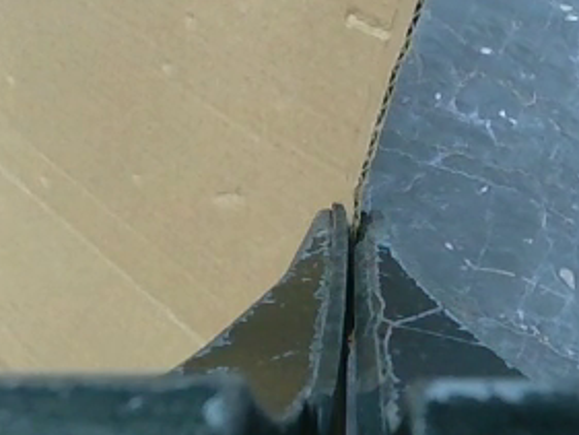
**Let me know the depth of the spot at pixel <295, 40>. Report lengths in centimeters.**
19.0

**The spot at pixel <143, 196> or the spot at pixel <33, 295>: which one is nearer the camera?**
spot at pixel <143, 196>

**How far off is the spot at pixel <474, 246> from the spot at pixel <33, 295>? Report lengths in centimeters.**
17.5

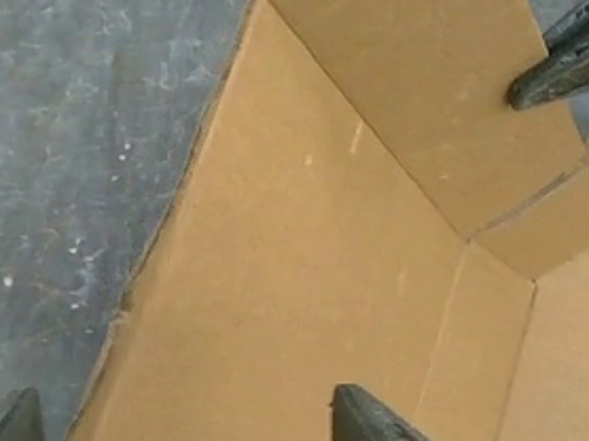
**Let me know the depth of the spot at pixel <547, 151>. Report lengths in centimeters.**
31.7

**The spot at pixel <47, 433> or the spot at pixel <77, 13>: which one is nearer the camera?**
spot at pixel <47, 433>

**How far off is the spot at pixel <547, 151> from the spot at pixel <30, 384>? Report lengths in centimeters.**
26.0

